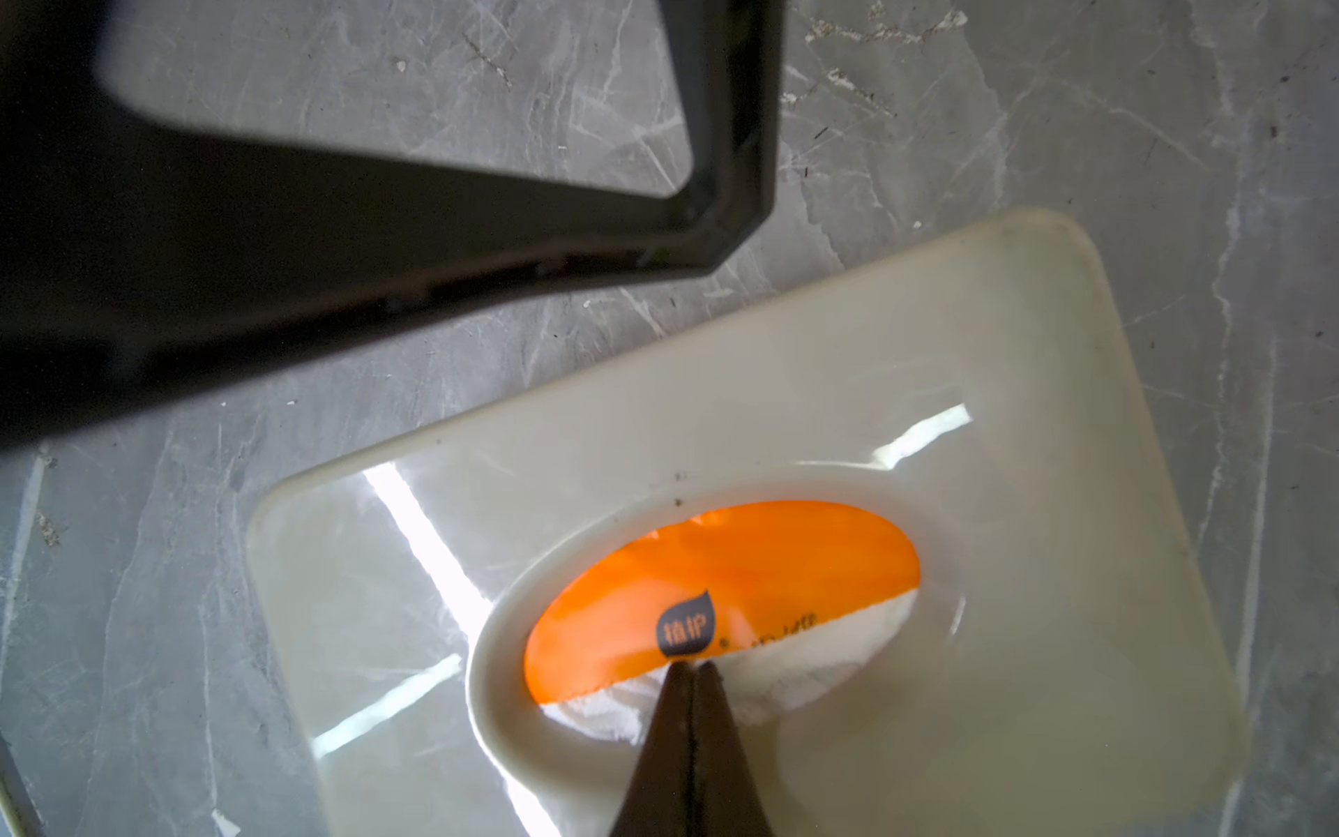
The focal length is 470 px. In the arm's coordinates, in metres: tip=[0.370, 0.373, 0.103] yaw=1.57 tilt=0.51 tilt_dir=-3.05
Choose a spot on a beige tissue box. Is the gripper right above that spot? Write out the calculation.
Beige tissue box: at (796, 377)
Spot straight below the gripper: (697, 567)
Error right in the picture ≈ 0.022 m
Error up in the picture ≈ 0.058 m
Picture right, in the arm's axes = (cos(yaw), sin(yaw)) = (cos(1.57), sin(1.57)) = (0.001, 1.000)
Picture up, in the arm's axes = (-sin(yaw), cos(yaw)) = (-1.000, 0.001)
Move = error right * picture right + error up * picture up = 0.022 * (0.001, 1.000) + 0.058 * (-1.000, 0.001) = (-0.058, 0.022) m
New position = tip + move = (0.370, 0.373) + (-0.058, 0.022) = (0.312, 0.395) m
Length of the move = sqrt((-0.058)^2 + 0.022^2) = 0.062 m
Lined up (within 0.02 m)? 0.062 >= 0.02, so no
